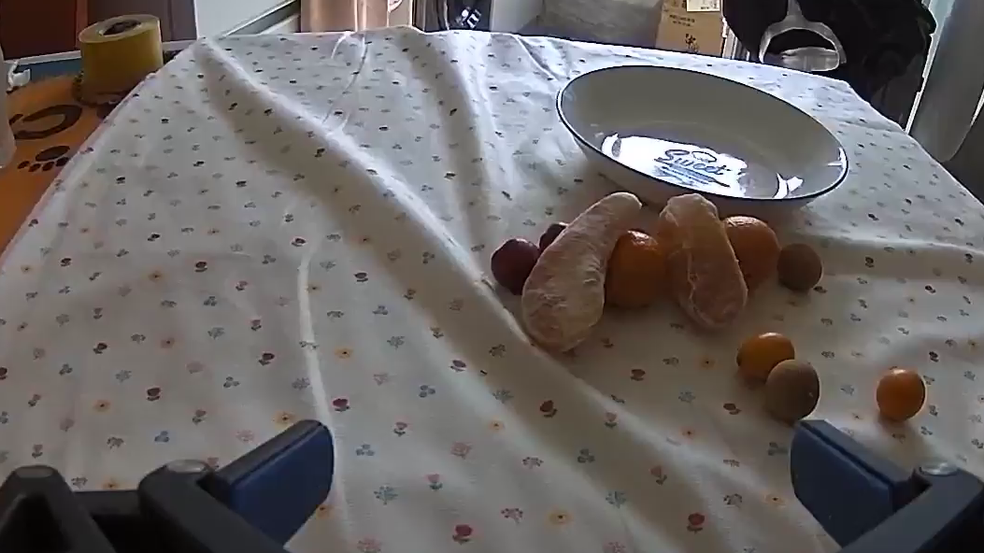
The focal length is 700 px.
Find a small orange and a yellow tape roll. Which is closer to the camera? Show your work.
Small orange: pixel (638, 259), depth ≈ 33.7 cm
Yellow tape roll: pixel (119, 49), depth ≈ 48.8 cm
Depths: 33.7 < 48.8
Answer: small orange
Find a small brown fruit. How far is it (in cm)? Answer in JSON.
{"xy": [794, 381], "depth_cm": 29.3}
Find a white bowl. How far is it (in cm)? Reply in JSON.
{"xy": [664, 133], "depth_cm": 51.6}
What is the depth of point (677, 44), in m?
2.589
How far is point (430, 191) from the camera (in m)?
0.422
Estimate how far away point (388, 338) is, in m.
0.314
